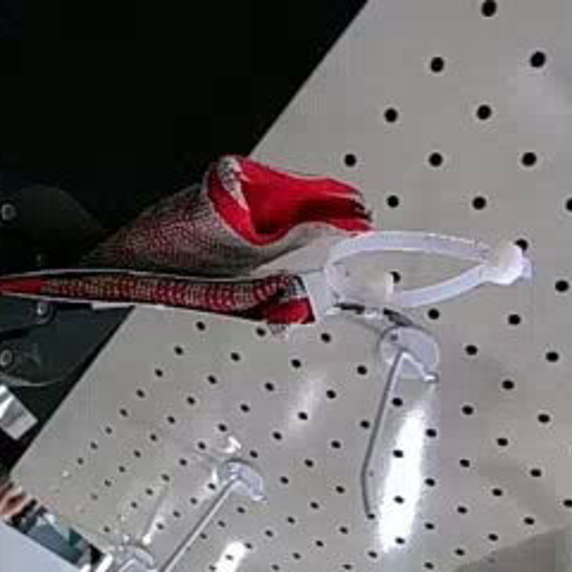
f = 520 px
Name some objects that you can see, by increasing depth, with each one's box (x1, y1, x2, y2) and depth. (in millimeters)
white metal hook: [360, 327, 441, 515], 290 mm
white metal hook: [160, 460, 265, 572], 382 mm

